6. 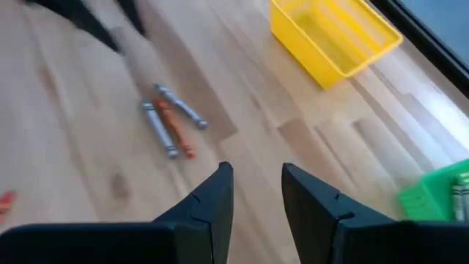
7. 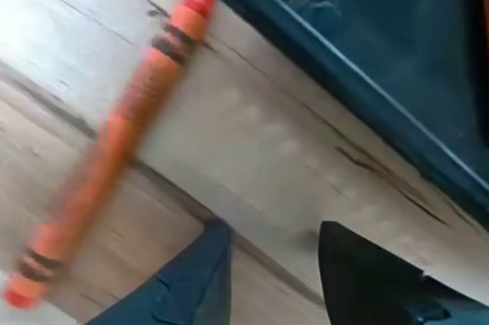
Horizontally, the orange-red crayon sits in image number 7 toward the left.
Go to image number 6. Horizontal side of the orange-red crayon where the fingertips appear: right
